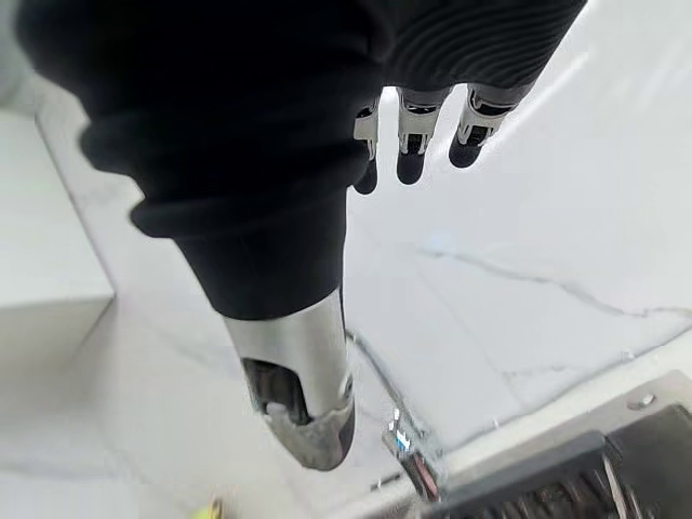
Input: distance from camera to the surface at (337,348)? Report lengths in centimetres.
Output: 7.9
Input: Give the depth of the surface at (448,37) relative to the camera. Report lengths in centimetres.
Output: 7.7
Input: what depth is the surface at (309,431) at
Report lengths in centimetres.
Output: 8.2
